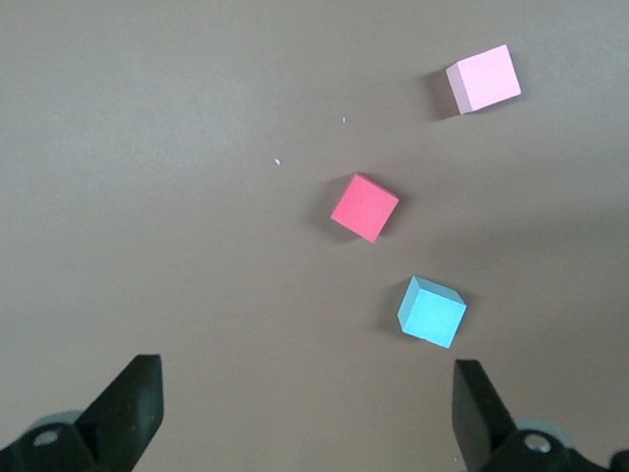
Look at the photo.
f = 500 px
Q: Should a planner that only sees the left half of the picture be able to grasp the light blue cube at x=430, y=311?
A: No.
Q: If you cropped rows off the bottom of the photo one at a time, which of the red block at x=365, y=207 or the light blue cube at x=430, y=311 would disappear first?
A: The light blue cube.
